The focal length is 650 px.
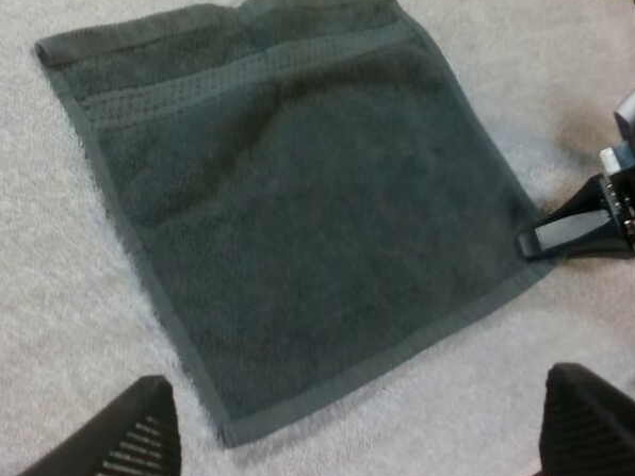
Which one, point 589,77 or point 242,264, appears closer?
point 242,264

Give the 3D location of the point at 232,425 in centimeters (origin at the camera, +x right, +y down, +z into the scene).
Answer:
(-4.6, 10.3, 35.7)

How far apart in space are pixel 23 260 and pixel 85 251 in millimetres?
32

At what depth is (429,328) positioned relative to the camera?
0.43 m

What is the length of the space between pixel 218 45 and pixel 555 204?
28.3 centimetres

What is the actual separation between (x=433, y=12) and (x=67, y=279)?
36.7 cm

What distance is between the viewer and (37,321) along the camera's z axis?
0.35 meters

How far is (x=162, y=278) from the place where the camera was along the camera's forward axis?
382 mm

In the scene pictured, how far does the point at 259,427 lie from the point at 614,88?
1.480 ft

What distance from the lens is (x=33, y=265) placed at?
36.4 centimetres

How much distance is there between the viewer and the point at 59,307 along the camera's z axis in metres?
0.36

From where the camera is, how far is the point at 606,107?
57.8cm

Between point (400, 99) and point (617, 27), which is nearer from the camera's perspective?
point (400, 99)

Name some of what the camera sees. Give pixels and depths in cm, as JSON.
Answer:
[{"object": "towel", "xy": [302, 199], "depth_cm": 43.3}]

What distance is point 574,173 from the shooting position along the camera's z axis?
0.53m

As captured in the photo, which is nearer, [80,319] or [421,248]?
[80,319]

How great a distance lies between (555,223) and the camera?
1.514 feet

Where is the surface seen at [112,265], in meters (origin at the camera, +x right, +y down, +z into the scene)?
(-0.117, 0.016, 0.378)
